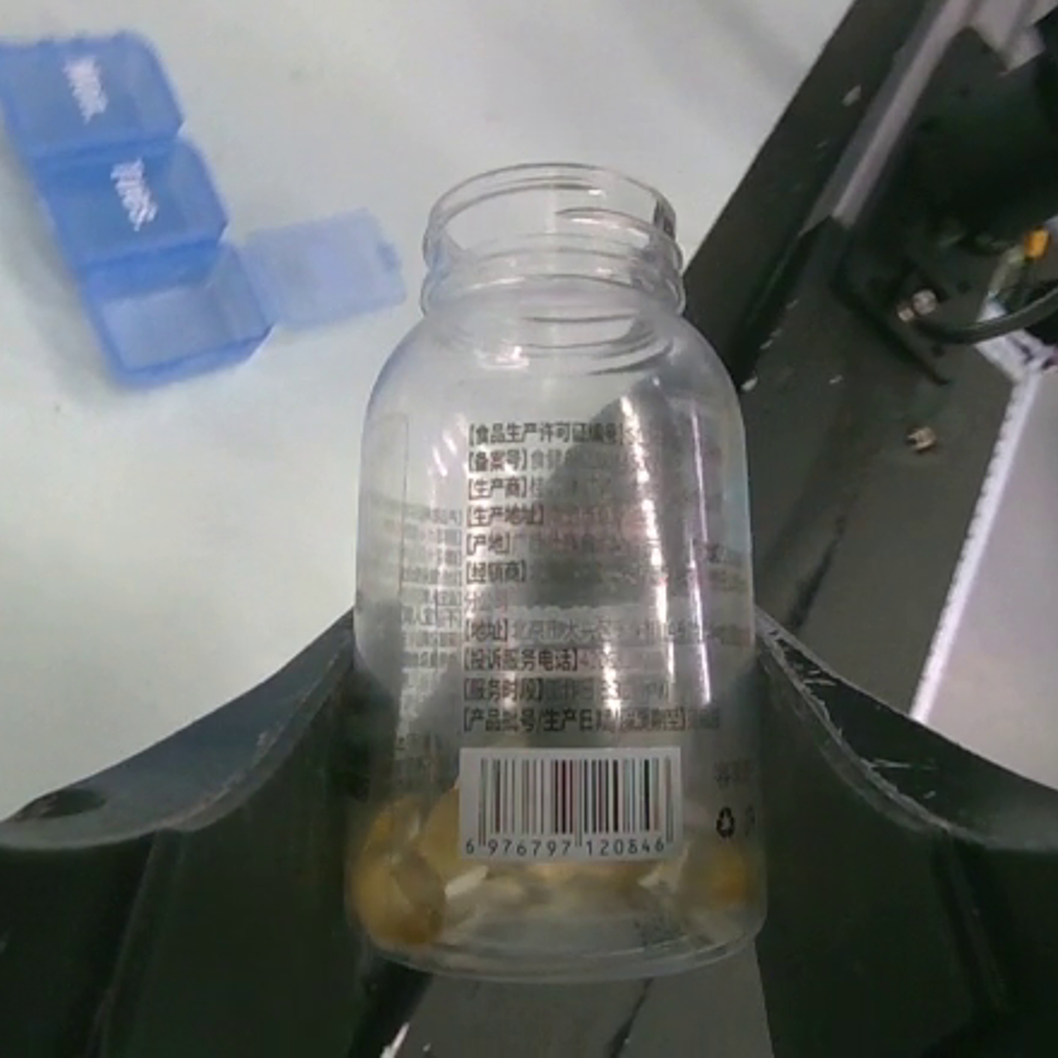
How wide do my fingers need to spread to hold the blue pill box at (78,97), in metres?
0.039 metres

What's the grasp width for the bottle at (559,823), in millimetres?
47 millimetres

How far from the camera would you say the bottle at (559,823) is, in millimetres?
96 millimetres

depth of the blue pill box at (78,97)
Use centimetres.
22.4 centimetres

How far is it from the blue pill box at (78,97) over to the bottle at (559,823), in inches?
8.5 inches

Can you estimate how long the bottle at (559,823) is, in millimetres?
90 millimetres

